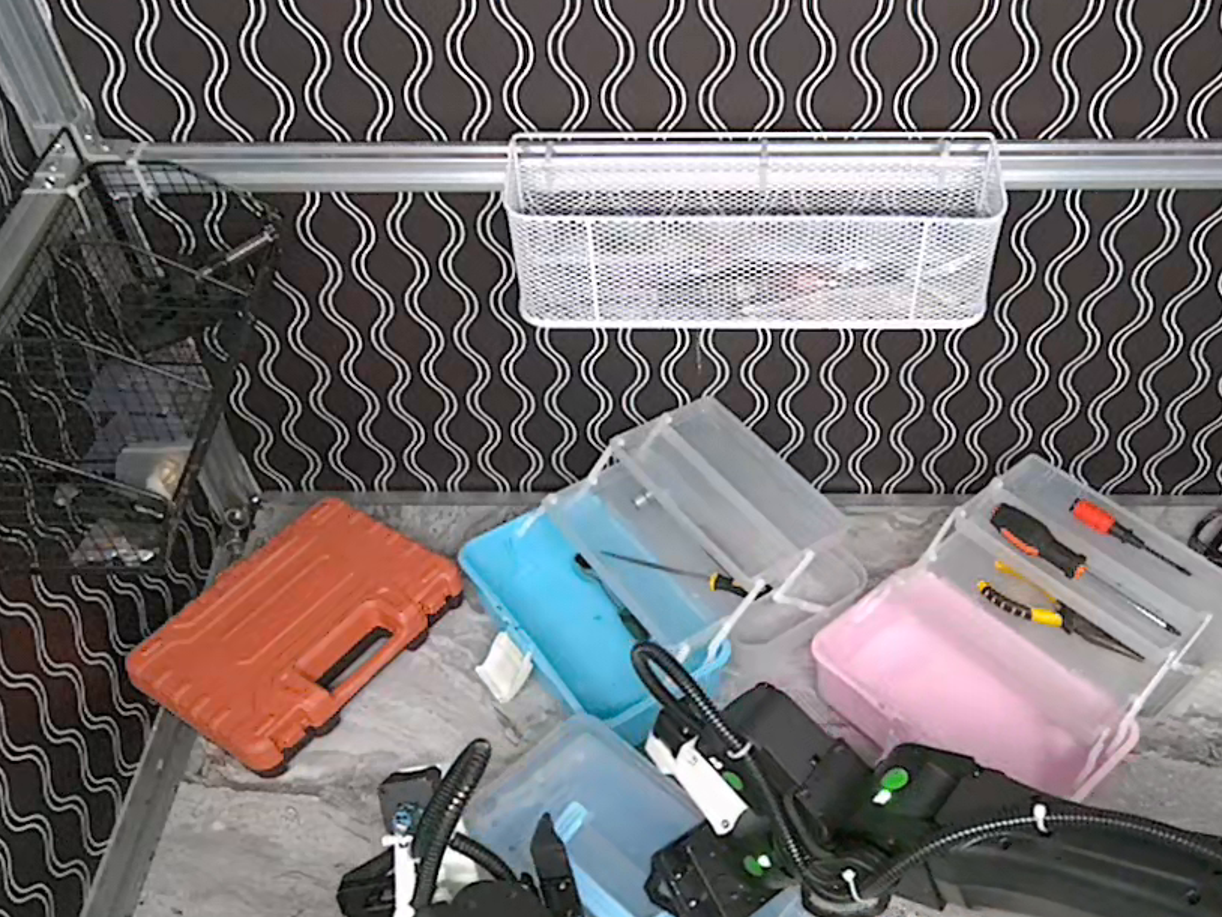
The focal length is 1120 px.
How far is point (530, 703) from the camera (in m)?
1.052
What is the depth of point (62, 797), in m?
0.944
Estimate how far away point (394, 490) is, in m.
1.258
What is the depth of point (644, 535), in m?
1.090
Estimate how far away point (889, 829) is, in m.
0.599
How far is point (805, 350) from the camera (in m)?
1.134
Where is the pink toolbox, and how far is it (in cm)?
(1035, 634), 102.2 cm
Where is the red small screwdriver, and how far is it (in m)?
(1099, 518), 1.046 m
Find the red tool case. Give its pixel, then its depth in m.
(255, 664), 1.027 m
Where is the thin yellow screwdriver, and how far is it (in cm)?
(716, 583), 104.6 cm
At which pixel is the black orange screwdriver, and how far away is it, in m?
(1032, 536), 1.027 m
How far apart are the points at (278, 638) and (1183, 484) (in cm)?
97.3
